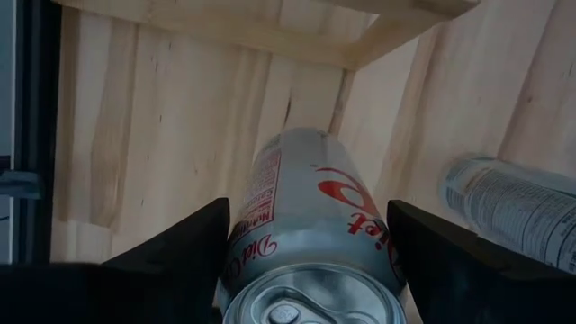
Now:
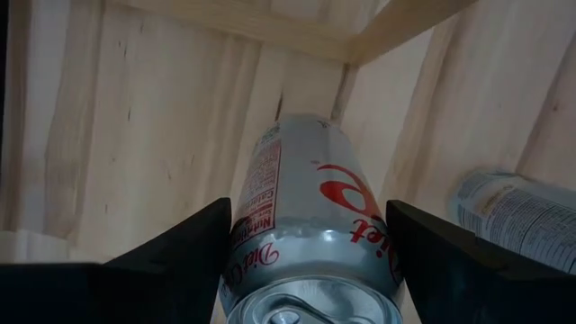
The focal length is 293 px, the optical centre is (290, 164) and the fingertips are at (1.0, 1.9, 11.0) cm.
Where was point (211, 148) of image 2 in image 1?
[231, 146]
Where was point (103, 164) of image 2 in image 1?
[140, 161]
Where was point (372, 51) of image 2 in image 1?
[366, 58]
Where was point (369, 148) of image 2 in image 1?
[367, 141]
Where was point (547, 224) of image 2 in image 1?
[511, 196]
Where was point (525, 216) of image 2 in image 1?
[496, 191]
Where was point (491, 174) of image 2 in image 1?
[475, 159]
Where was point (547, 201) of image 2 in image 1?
[518, 179]
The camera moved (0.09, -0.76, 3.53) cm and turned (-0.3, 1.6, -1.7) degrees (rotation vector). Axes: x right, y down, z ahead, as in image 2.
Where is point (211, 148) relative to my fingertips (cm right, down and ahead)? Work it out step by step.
Same point in image 1: (231, 146)
Lens distortion: small
Corrected for the turn = (231, 146) rotated by (0.3, -1.6, 1.7) degrees = (223, 142)
Parallax in x = 223 - 211 = 12 px
Pixels from centre = 223 - 290 = -67 px
Depth = (focal length × move right - pixels from centre × move ahead) / parallax = (293 × 0.09 - (-67) × 3.53) / 12 = (26.37 - (-236.51)) / 12 = 262.88 / 12 = 21.9 cm
Right of the camera = (x - centre x) × depth / focal length = (211 - 290) × 21.9 / 293 = -5.9 cm
Down from the camera = (y - centre y) × depth / focal length = (148 - 164) × 21.9 / 293 = -1.2 cm
From the fingertips = (right, down, depth) - fingertips = (-5.9, -1.2, 21.9) - (1.0, 1.9, 11.0) = (-6.9, -3.1, 10.9) cm
Between the fingers? no
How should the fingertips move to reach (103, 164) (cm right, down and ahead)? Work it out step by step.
Same point in image 1: (140, 161)
Lens distortion: small
Corrected for the turn = (140, 161) rotated by (0.3, -1.6, 1.7) degrees = (130, 155)
Parallax in x = 130 - 103 = 27 px
Pixels from centre = 130 - 290 = -160 px
Depth = (focal length × move right - pixels from centre × move ahead) / parallax = (293 × 0.09 - (-160) × 3.53) / 27 = (26.37 - (-564.8)) / 27 = 591.17 / 27 = 21.9 cm
Right of the camera ≈ -14.1 cm
Down from the camera ≈ -0.1 cm
From the fingertips = (right, down, depth) - fingertips = (-14.1, -0.1, 21.9) - (1.0, 1.9, 11.0) = (-15.1, -2.0, 10.9) cm
Between the fingers? no
